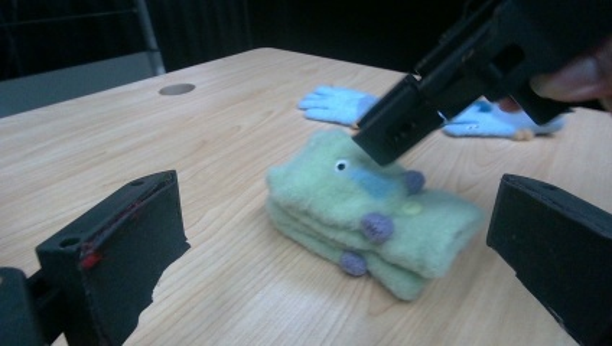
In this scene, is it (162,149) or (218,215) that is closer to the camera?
(218,215)

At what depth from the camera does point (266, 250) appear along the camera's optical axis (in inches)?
7.64

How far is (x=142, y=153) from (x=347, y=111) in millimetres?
211

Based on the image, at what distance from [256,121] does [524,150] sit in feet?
0.867

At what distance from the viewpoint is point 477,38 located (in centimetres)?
11.8

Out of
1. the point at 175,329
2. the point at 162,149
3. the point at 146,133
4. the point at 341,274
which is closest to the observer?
the point at 175,329

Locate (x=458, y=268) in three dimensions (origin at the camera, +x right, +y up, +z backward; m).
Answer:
(0.087, -0.055, -0.179)

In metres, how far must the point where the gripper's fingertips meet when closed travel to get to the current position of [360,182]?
0.066

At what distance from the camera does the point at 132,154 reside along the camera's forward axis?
0.967 ft

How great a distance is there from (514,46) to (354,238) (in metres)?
0.111

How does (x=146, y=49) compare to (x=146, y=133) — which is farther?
(x=146, y=49)

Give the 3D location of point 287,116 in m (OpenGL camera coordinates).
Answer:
(-0.021, 0.066, -0.359)

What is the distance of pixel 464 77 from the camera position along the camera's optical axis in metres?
0.115

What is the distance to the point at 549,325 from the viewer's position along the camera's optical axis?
15.1 centimetres

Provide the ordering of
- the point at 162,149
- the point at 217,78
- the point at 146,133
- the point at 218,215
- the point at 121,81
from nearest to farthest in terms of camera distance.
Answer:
1. the point at 218,215
2. the point at 162,149
3. the point at 146,133
4. the point at 217,78
5. the point at 121,81

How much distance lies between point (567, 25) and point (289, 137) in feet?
0.787

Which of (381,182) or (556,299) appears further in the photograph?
(381,182)

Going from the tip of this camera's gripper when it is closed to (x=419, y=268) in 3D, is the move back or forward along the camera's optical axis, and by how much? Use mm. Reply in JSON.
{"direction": "forward", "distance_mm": 35}

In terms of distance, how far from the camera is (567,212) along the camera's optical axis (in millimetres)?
69

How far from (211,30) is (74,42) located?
665 millimetres

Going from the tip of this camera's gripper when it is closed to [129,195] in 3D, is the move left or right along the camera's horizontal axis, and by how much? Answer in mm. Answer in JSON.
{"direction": "left", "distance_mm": 51}

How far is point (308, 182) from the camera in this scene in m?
0.178

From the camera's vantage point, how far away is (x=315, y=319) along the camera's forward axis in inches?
6.13

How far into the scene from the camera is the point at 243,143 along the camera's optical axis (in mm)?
308

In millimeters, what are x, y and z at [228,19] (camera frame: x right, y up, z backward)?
(-441, 879, -1778)

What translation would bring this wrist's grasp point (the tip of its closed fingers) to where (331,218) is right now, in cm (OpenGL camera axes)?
(0.4, -1.7, -5.6)

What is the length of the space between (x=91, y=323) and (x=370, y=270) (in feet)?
0.456
